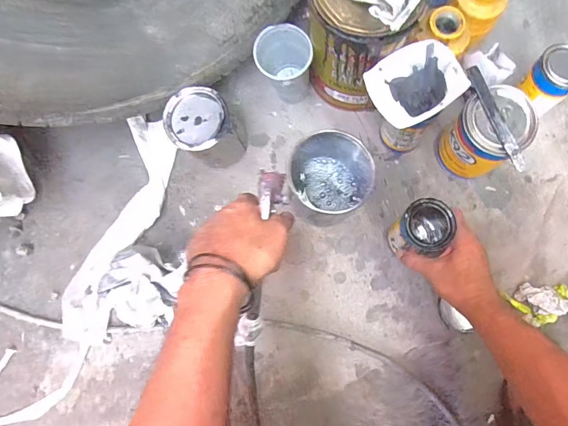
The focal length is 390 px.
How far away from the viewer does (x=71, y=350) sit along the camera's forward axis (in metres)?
0.662

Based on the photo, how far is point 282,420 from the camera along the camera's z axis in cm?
60.1

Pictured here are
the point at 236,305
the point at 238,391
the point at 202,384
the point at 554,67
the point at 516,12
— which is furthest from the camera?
the point at 516,12

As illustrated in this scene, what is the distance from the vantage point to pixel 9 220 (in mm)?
718

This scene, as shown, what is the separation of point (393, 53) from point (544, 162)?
1.149 ft

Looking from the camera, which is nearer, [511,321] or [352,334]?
[511,321]

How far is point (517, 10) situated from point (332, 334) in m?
0.693

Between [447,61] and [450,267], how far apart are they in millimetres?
272

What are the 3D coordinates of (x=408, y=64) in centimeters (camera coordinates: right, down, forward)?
(17.5, -20.6, 53.0)

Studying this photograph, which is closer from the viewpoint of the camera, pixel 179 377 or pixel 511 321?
pixel 179 377

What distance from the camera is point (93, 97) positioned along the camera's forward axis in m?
0.585

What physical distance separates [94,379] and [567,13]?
41.54 inches

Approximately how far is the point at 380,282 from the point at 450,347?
14.7cm

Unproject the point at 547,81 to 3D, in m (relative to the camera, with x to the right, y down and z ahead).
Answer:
(0.396, -0.198, 0.550)

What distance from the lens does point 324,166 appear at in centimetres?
41.4

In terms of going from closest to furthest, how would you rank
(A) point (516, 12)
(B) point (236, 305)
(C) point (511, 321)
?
(B) point (236, 305) < (C) point (511, 321) < (A) point (516, 12)

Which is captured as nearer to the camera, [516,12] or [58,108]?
[58,108]

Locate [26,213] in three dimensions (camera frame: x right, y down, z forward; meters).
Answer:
(-0.441, 0.000, 0.723)

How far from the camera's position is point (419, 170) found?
658 millimetres

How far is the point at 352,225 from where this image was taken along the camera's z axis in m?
0.654

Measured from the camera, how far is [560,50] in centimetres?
52.9

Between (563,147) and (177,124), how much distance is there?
2.142ft

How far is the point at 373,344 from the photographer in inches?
24.15
